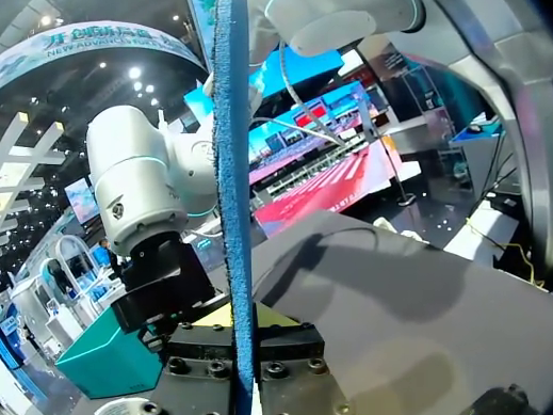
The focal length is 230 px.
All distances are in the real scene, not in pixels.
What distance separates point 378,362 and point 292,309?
0.727ft

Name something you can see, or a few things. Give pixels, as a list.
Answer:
- blue insole (232,212)

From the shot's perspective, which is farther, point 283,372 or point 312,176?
point 312,176

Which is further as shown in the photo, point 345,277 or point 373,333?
point 345,277

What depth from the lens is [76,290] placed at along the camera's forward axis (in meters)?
3.396

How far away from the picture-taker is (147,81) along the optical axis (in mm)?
4027

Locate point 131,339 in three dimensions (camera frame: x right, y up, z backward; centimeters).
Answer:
(-30.0, -27.6, -34.0)

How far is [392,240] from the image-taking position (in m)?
0.428

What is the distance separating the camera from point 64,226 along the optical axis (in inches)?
173.79

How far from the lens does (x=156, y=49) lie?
10.119 ft

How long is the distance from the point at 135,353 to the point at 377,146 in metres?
2.655

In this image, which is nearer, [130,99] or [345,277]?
[345,277]

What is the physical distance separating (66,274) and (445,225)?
261.35 inches

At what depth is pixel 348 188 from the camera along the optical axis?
7.853 feet

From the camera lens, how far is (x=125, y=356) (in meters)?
0.292

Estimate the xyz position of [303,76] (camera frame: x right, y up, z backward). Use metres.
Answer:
(0.302, 1.367, -2.064)

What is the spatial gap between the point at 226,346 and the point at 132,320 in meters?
0.106

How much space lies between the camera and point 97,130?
201 millimetres
